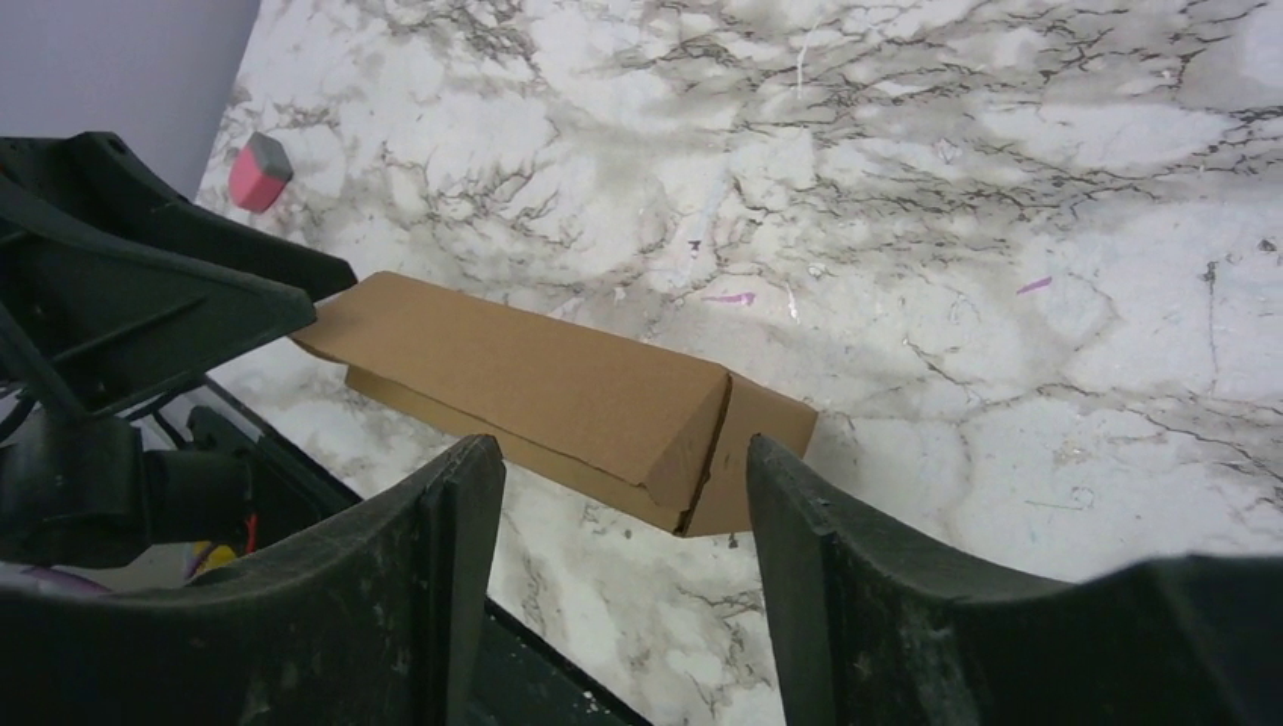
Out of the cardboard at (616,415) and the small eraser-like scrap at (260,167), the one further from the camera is the small eraser-like scrap.
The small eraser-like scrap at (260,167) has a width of 45 millimetres.
